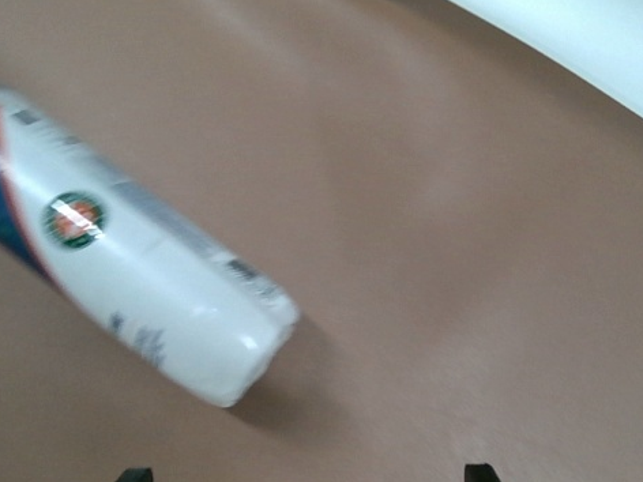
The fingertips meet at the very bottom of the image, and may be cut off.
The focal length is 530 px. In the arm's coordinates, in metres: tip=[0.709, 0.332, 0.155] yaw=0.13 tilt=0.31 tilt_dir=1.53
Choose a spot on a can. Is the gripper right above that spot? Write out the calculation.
Can: at (112, 245)
Going straight down, the gripper lands at: (311, 430)
Offset right in the image ≈ -0.095 m
Offset up in the image ≈ 0.094 m
Image right, in the arm's axes = (cos(yaw), sin(yaw)) = (cos(0.13), sin(0.13)) = (0.992, 0.130)
Image up, in the arm's axes = (-sin(yaw), cos(yaw)) = (-0.130, 0.992)
Move = offset right × image right + offset up × image up = -0.095 × (0.992, 0.130) + 0.094 × (-0.130, 0.992) = (-0.106, 0.081) m
New position = tip + move = (0.709, 0.332) + (-0.106, 0.081) = (0.603, 0.413) m
Length of the move = √((-0.106)² + 0.081²) = 0.133 m
Lined up (within 0.02 m)? 0.133 ≥ 0.02, so no
